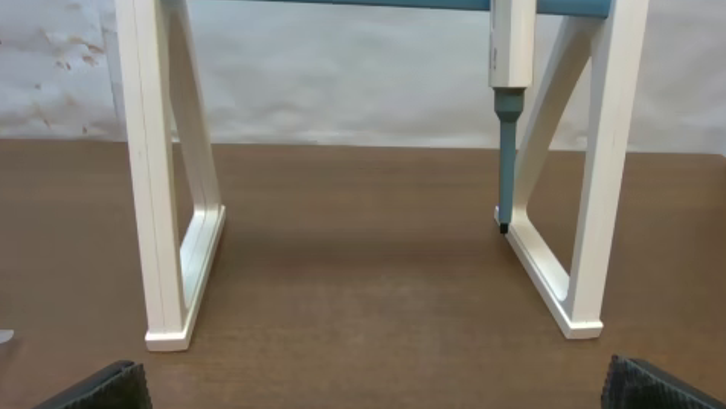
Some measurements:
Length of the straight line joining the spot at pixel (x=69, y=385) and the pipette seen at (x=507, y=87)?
About 313 mm, straight-line.
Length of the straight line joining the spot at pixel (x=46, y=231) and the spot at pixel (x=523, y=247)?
About 420 mm, straight-line.
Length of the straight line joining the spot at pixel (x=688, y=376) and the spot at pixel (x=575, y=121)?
About 402 mm, straight-line.
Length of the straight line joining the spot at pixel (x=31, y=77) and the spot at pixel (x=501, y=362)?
About 588 mm, straight-line.
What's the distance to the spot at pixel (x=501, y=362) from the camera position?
Its depth is about 334 mm.
